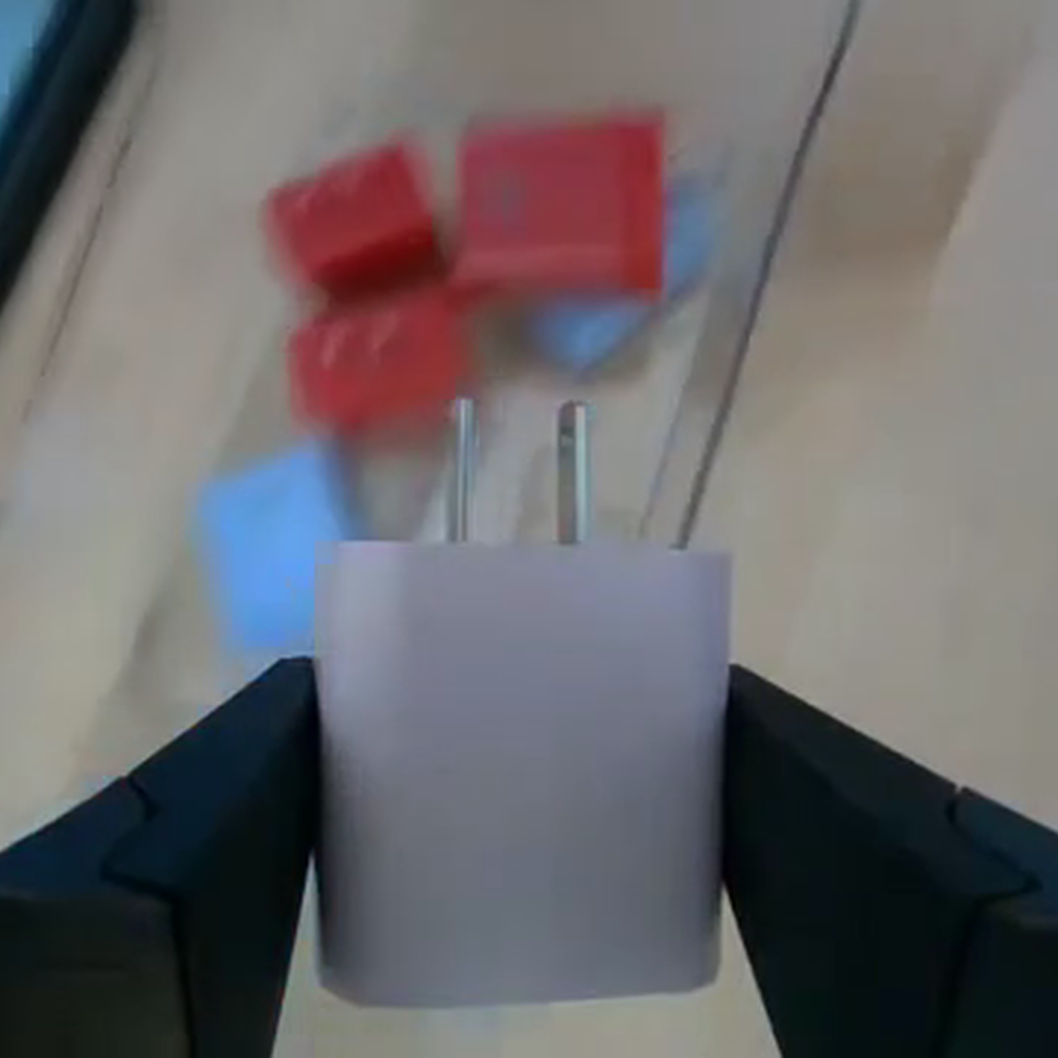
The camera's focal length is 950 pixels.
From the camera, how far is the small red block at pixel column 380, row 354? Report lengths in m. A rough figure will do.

0.25

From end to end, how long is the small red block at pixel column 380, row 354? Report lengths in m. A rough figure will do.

0.05

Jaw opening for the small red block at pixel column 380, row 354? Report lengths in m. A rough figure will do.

0.03

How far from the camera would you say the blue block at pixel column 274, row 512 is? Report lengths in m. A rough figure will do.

0.28

